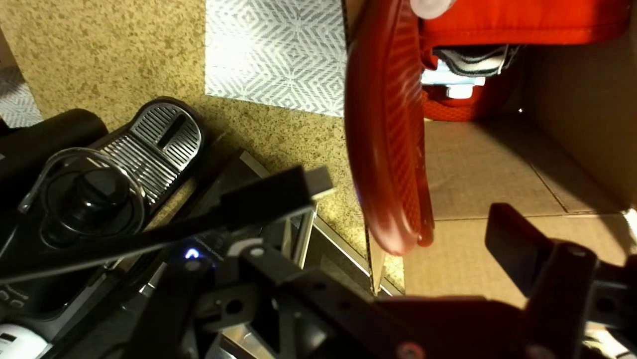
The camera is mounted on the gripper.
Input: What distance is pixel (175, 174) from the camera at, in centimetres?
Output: Estimated at 51.1 cm.
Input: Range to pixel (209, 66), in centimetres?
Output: The camera is 50.0 cm from pixel (209, 66).
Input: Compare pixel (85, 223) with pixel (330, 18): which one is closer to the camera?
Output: Pixel (85, 223), it seems.
